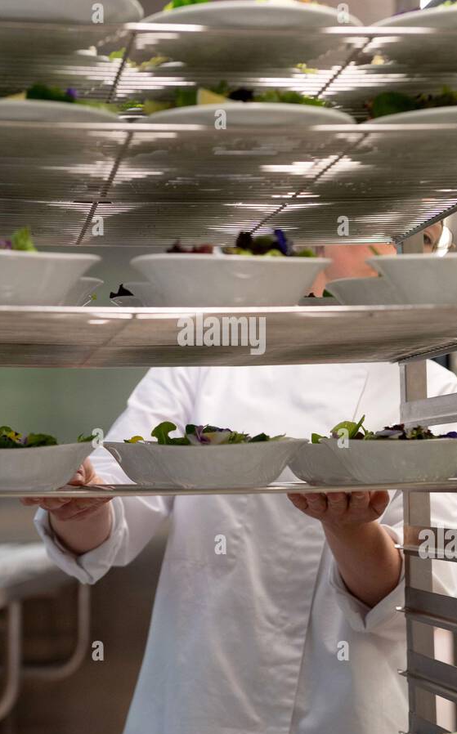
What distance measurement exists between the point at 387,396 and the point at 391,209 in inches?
21.9

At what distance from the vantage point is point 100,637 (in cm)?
318

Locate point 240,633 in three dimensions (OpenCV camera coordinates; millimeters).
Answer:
(19, 408, 1682)

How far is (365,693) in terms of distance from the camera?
159cm

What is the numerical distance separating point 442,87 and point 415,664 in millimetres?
736

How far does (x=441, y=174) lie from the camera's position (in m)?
1.14

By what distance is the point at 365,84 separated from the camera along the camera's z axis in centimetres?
109

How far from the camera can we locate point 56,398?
2.98 meters

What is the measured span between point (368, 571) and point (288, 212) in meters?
0.51

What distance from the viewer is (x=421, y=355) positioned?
1396 mm

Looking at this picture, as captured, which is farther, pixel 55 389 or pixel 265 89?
pixel 55 389

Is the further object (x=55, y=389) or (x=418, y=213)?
(x=55, y=389)

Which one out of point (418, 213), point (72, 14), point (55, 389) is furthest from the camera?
point (55, 389)

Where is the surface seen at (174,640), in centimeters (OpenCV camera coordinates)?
(-9, 43, 174)

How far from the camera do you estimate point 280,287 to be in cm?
99

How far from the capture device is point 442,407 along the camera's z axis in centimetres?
135

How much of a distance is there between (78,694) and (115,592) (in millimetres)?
377

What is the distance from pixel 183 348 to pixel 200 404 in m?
0.70

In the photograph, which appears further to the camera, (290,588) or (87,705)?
(87,705)

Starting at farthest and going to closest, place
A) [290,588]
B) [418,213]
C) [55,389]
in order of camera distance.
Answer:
[55,389], [290,588], [418,213]

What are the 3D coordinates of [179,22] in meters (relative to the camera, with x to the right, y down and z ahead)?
(-0.04, -0.30, 0.96)

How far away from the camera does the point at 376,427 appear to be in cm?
175

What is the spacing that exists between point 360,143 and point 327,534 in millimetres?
596
